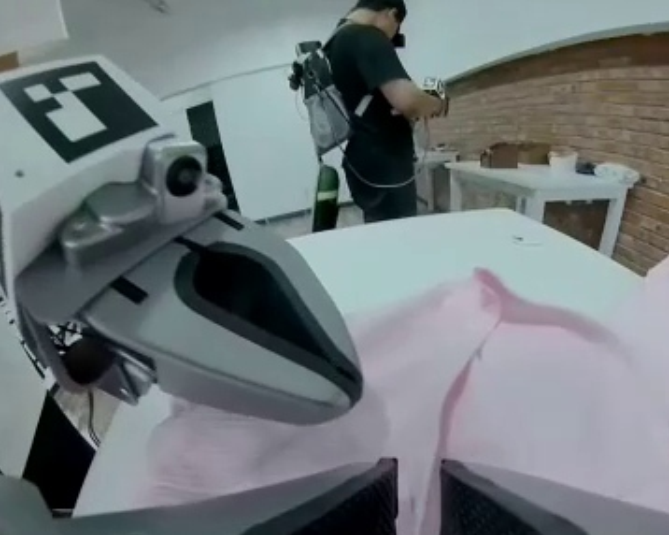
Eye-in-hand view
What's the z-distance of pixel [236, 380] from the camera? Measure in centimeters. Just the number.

9.4

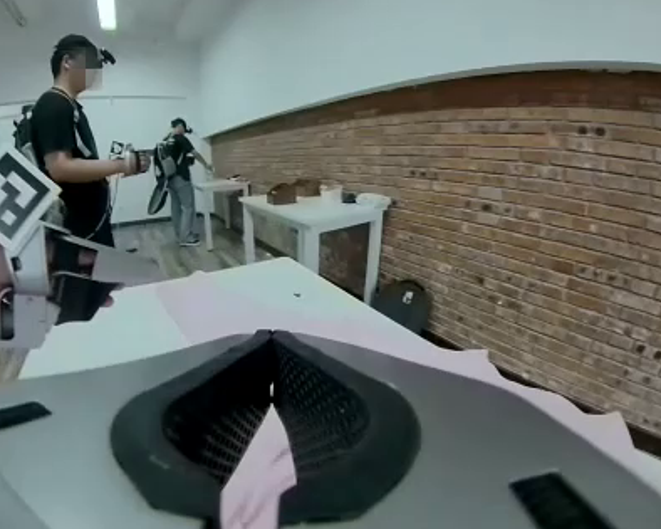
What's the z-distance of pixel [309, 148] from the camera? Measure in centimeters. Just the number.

183.9

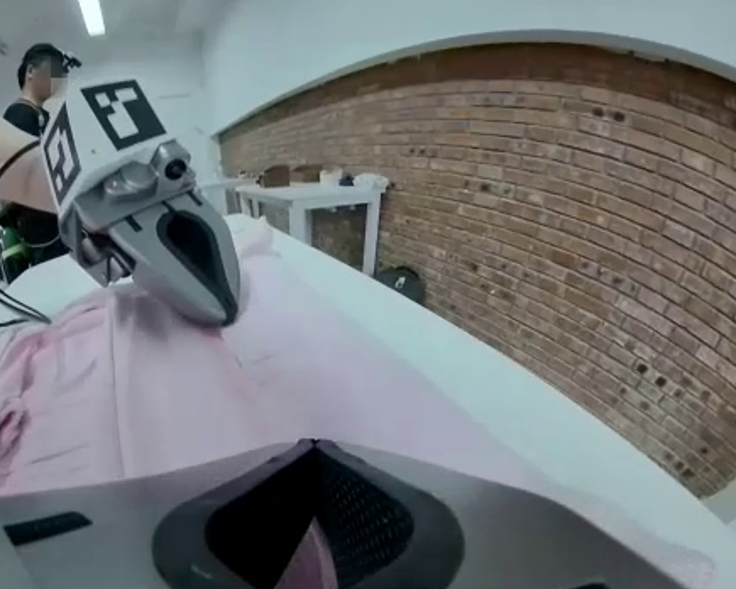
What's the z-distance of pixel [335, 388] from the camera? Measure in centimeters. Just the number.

14.3

